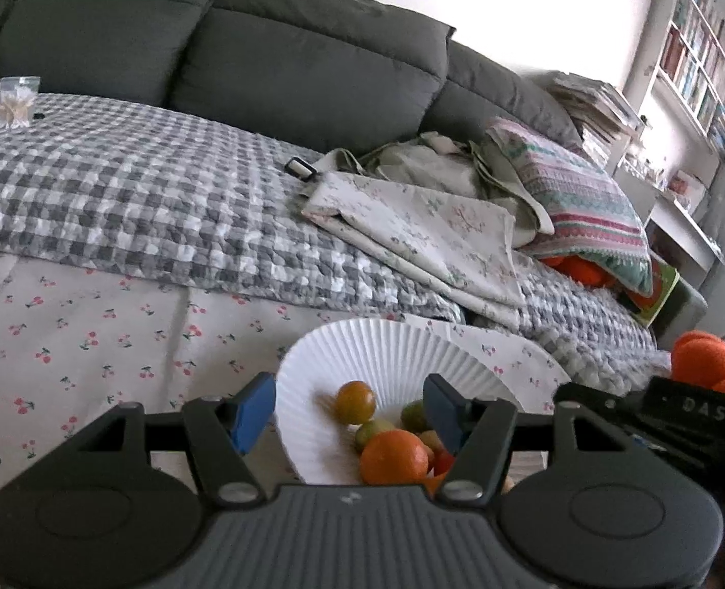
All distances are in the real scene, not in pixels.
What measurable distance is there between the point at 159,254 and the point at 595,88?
1251mm

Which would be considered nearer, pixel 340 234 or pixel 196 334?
pixel 196 334

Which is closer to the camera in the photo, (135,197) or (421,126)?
(135,197)

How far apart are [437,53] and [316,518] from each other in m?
1.013

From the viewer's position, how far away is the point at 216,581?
0.128 feet

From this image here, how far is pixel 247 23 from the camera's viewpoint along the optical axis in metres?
0.678

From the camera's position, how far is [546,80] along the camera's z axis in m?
1.113

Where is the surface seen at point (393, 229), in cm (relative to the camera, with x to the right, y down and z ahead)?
(3.9, -7.9, 46.4)

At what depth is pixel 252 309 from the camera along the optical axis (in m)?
0.345

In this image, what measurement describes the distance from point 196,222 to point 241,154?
29.4 cm

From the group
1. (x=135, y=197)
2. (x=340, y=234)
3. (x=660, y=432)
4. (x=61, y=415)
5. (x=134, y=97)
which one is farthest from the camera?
(x=134, y=97)

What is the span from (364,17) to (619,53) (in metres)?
1.208

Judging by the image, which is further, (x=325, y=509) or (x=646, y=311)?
(x=646, y=311)

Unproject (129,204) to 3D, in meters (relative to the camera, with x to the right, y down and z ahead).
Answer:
(-0.231, -0.090, 0.320)

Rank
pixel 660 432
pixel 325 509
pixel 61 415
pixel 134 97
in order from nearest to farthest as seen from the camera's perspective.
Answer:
pixel 325 509, pixel 660 432, pixel 61 415, pixel 134 97

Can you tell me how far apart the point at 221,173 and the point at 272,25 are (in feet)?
1.723

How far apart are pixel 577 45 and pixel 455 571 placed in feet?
5.371

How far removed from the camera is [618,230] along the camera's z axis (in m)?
0.602

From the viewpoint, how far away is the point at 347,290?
1.289 feet

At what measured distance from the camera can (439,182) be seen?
64.3cm

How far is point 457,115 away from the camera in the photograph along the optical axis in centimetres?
87.5

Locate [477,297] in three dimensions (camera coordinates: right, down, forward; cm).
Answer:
(14.5, 0.4, 46.7)

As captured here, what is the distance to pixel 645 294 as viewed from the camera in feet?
2.148
